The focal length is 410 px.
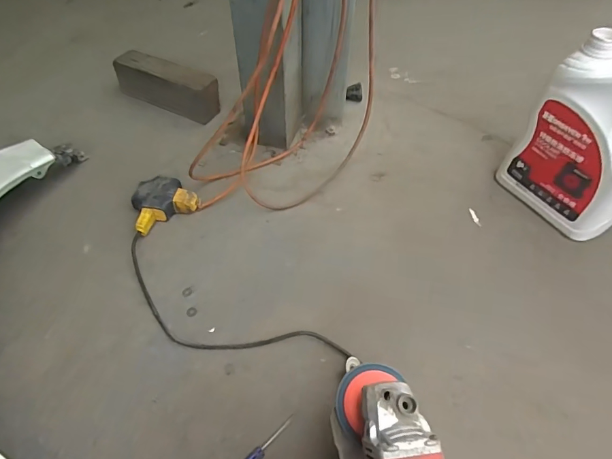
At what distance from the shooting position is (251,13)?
2.241 ft

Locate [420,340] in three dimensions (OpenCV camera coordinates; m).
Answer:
(0.187, 0.184, 0.694)

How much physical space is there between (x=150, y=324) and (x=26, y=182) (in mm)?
400

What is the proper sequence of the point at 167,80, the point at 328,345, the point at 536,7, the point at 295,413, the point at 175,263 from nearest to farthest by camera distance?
the point at 295,413 → the point at 328,345 → the point at 175,263 → the point at 167,80 → the point at 536,7

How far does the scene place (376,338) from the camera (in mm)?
676

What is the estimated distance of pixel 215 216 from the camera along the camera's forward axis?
2.640 feet

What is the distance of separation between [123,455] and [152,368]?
0.407ft

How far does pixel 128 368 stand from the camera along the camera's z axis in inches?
24.47

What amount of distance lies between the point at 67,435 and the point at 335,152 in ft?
2.365

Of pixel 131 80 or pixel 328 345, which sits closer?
pixel 328 345

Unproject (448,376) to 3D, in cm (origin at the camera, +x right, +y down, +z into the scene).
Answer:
(22.2, 23.3, 66.6)

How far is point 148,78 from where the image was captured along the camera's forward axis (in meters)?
0.978

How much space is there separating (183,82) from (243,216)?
1.364ft

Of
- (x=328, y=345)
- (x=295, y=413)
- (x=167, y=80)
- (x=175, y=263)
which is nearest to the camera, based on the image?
(x=295, y=413)

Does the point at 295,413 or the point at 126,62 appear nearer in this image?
the point at 295,413

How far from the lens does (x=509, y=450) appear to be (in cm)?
60.1

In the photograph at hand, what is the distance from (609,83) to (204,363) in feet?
2.426

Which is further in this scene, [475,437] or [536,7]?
[536,7]

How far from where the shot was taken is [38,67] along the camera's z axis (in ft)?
3.726

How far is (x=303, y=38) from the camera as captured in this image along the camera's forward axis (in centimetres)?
79.8

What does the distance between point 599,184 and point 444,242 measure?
0.247 metres

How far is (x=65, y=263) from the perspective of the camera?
71.6 cm

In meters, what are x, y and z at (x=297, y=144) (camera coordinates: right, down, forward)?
(-0.023, -0.194, 0.926)
